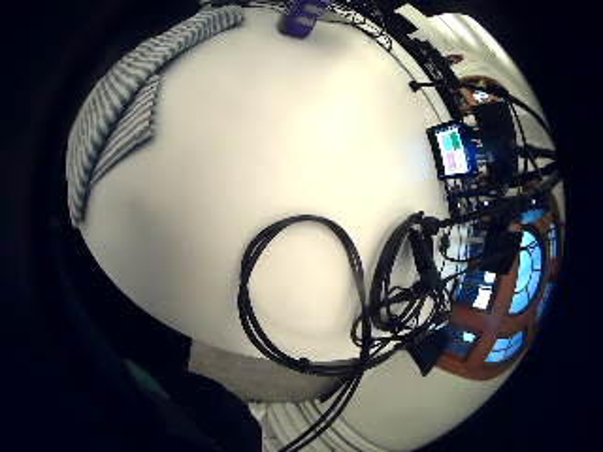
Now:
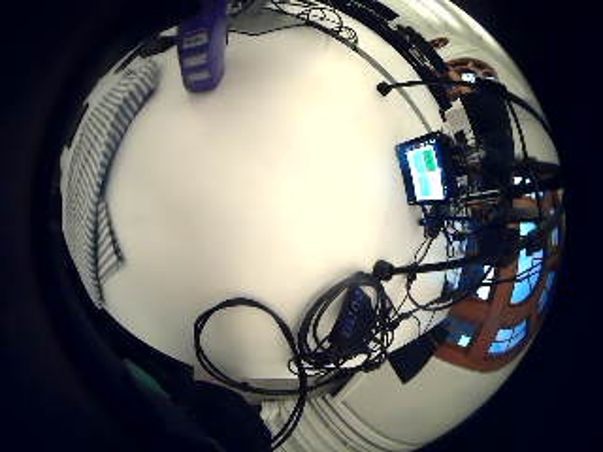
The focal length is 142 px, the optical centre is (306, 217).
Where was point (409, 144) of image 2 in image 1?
[438, 127]
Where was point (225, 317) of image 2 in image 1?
[289, 241]
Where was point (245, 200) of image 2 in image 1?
[331, 116]
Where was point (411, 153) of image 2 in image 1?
[440, 134]
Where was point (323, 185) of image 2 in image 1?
[385, 132]
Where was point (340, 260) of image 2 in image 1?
[401, 200]
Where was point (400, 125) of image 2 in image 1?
[425, 118]
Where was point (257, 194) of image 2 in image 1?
[340, 116]
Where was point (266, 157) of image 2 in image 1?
[345, 95]
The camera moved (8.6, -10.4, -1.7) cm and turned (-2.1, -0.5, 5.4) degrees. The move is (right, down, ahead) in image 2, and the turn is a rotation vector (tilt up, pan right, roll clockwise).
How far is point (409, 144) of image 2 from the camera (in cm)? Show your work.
Match in image 1: (438, 127)
Lens distortion: too large to triangulate
Estimated depth ≈ 22.7 cm
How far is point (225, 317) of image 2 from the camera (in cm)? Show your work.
Match in image 1: (289, 241)
Lens distortion: too large to triangulate
Estimated depth ≈ 13.3 cm
